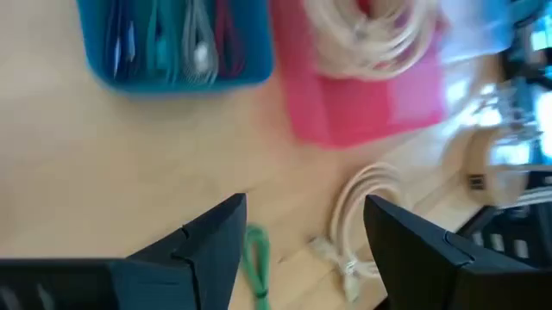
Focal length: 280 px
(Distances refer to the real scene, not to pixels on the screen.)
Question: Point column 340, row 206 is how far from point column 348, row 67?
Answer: Looks like 16.9 cm.

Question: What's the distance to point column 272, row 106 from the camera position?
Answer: The camera is 30.9 cm from point column 272, row 106.

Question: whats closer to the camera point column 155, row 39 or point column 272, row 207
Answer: Point column 155, row 39 is closer to the camera.

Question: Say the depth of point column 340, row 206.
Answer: It's 34.9 cm away.

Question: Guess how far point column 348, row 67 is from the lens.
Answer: Maybe 26.8 cm.

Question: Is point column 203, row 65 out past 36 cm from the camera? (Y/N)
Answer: N

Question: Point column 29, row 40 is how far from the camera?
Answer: Maybe 20.8 cm.

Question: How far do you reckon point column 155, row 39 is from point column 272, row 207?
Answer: Close to 20.0 cm.

